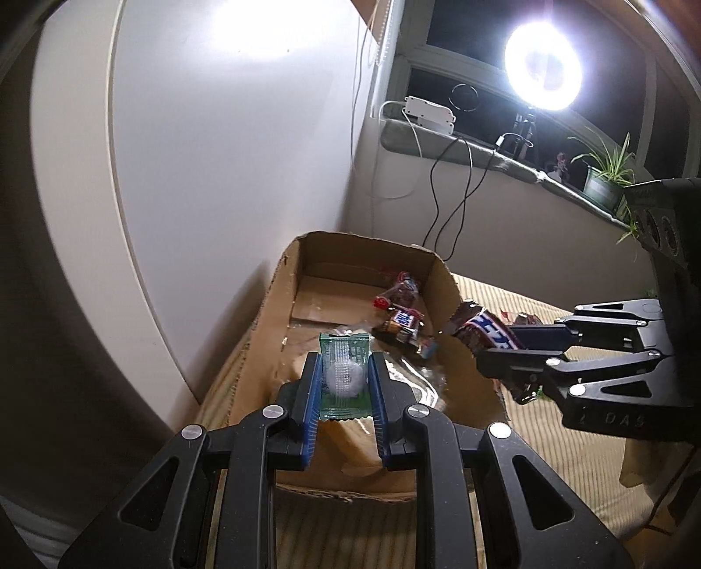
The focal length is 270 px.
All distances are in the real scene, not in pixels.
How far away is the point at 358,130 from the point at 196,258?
0.516 meters

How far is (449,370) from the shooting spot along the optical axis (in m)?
0.228

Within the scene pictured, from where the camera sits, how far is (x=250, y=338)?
167 mm

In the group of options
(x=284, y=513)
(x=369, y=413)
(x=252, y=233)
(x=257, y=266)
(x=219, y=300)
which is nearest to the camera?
(x=369, y=413)

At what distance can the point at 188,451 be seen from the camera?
0.056 metres

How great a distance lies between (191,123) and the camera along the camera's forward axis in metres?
0.110

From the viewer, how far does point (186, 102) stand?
0.319 feet

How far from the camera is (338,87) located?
1.039ft

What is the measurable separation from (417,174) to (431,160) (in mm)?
52

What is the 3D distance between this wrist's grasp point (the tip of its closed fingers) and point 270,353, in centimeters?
9.4

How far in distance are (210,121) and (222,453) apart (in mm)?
169

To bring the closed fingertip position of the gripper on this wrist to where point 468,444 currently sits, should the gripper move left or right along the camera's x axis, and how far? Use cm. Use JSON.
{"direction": "right", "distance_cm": 3.7}

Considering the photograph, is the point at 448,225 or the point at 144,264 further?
the point at 448,225

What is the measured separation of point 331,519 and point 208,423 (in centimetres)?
11.7

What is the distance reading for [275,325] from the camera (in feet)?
0.722

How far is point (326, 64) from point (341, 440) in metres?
0.386

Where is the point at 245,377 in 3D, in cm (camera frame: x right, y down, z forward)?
(-6.1, 5.2, 15.0)

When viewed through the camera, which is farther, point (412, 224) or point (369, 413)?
point (412, 224)

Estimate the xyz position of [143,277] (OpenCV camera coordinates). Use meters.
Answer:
(-0.107, -0.007, 0.114)

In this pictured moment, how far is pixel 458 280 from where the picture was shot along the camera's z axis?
385 mm

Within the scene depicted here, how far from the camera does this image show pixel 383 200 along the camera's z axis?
668 mm

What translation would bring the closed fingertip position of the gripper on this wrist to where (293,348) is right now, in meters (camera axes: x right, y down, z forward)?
(-0.047, 0.018, 0.110)

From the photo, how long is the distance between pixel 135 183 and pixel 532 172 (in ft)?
2.463

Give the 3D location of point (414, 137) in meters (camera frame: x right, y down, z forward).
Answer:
(0.165, -0.364, 0.550)

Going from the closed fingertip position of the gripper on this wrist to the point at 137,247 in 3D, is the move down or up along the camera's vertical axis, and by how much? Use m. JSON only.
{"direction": "up", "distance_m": 0.057}

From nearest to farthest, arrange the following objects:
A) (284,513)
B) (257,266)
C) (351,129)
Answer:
(284,513) → (257,266) → (351,129)
